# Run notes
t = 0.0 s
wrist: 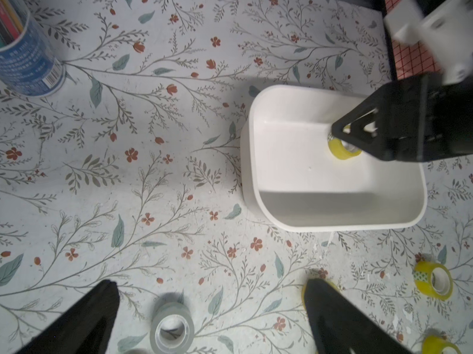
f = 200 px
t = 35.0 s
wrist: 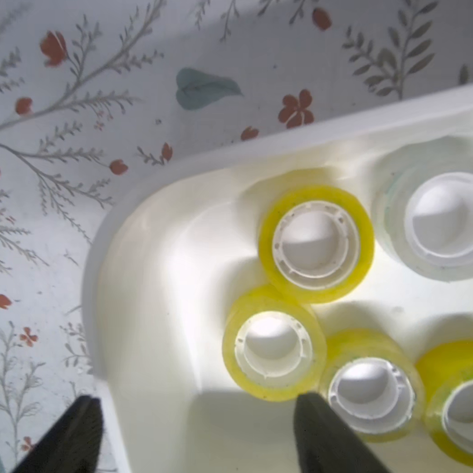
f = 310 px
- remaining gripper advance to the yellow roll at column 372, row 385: 45 mm
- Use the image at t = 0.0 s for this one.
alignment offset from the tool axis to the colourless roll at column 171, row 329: 43 mm left, then 163 mm down
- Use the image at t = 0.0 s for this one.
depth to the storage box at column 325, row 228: 219 mm
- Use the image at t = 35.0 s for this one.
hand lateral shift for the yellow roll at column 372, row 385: 92 mm right
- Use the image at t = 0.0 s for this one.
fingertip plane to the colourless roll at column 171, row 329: 68 mm
